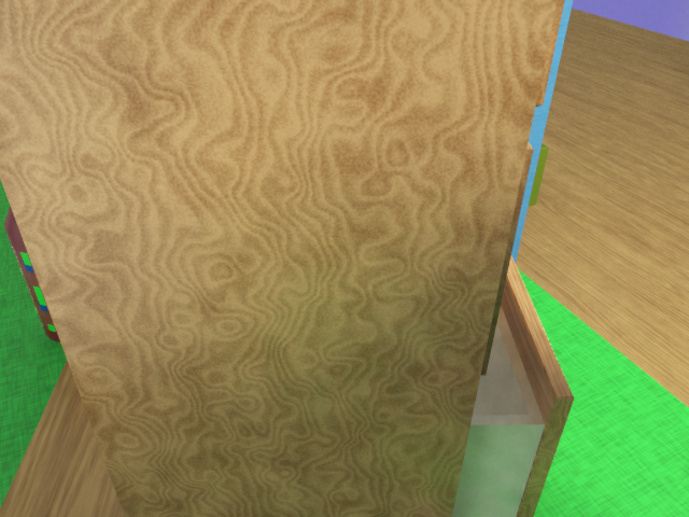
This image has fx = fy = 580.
[request] I want to know how far the spot at (396,438) is from the camera. Report lengths in inches.
[reply] 13.5 inches.
[request] Range to the spot at (37,120) in inches?
[reply] 8.9 inches.
[request] Range to the spot at (70,192) in inches?
[reply] 9.6 inches.
